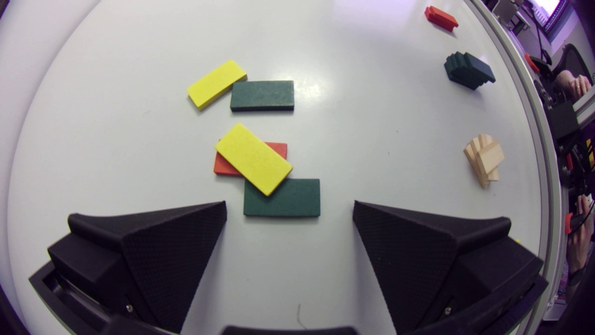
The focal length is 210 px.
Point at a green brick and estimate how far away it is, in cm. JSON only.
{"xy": [294, 200], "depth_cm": 11.3}
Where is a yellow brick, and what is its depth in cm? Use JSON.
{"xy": [211, 86], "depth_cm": 13.6}
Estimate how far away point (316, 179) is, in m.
0.12
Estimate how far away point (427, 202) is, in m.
0.12
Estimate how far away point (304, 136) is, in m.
0.13
